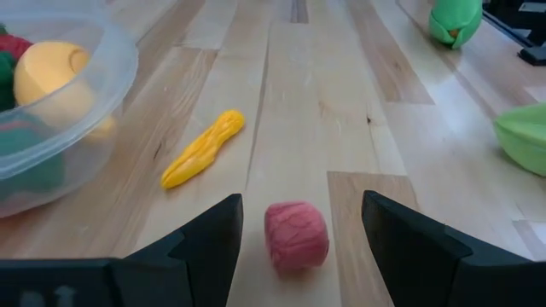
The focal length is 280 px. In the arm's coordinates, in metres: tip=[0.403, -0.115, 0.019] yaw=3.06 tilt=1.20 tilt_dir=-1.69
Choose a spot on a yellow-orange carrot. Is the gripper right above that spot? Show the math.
Yellow-orange carrot: at (203, 147)
Where the gripper would land: (300, 206)
Gap right in the picture ≈ -0.049 m
Gap up in the picture ≈ 0.051 m
Picture right, in the arm's axes = (cos(yaw), sin(yaw)) = (cos(3.06), sin(3.06)) = (-0.997, 0.082)
Picture up, in the arm's axes = (-sin(yaw), cos(yaw)) = (-0.082, -0.997)
Move = gap right * picture right + gap up * picture up = -0.049 * (-0.997, 0.082) + 0.051 * (-0.082, -0.997) = (0.045, -0.055) m
Target = tip + move = (0.403, -0.115) + (0.045, -0.055) = (0.448, -0.170) m
Distance to move = sqrt(0.045^2 + (-0.055)^2) = 0.071 m
Lined up (within 0.02 m)? 0.071 >= 0.02, so no
